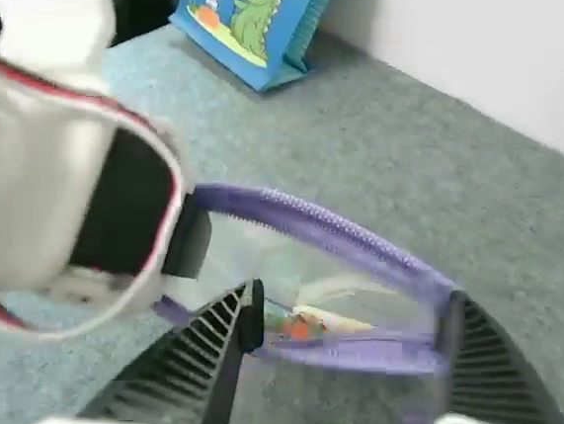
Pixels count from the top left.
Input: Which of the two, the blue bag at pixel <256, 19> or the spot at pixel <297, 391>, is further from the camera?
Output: The blue bag at pixel <256, 19>, by depth.
